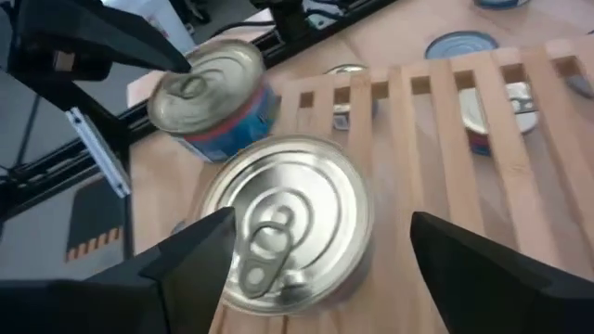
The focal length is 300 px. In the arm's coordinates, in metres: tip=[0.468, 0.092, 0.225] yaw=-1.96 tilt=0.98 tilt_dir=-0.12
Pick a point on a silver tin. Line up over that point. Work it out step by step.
Silver tin: at (292, 223)
Spot straight below the gripper: (342, 236)
Offset right in the picture ≈ -0.022 m
Offset up in the picture ≈ 0.008 m
Picture right, in the arm's axes = (cos(yaw), sin(yaw)) = (cos(-1.96), sin(-1.96)) = (-0.379, -0.925)
Picture up, in the arm's axes = (-sin(yaw), cos(yaw)) = (0.925, -0.379)
Move = offset right × picture right + offset up × picture up = -0.022 × (-0.379, -0.925) + 0.008 × (0.925, -0.379) = (0.016, 0.017) m
Goal = tip + move = (0.468, 0.092) + (0.016, 0.017) = (0.484, 0.109) m
Length of the move = √(0.016² + 0.017²) = 0.023 m
Lined up to begin with (within 0.02 m)? 0.023 ≥ 0.02, so no
